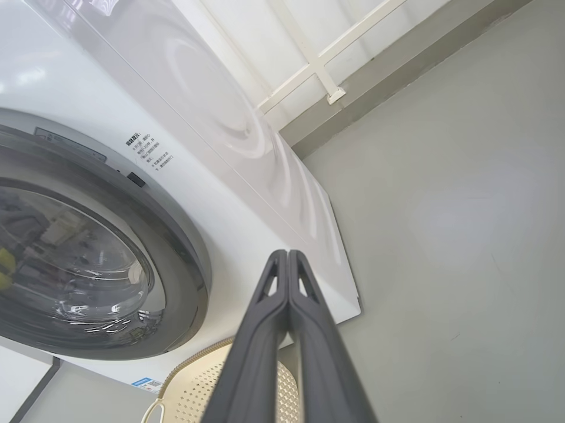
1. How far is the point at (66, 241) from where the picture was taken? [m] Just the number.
0.417
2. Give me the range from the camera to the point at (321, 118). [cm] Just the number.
103.7
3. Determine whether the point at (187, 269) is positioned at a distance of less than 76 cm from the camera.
yes
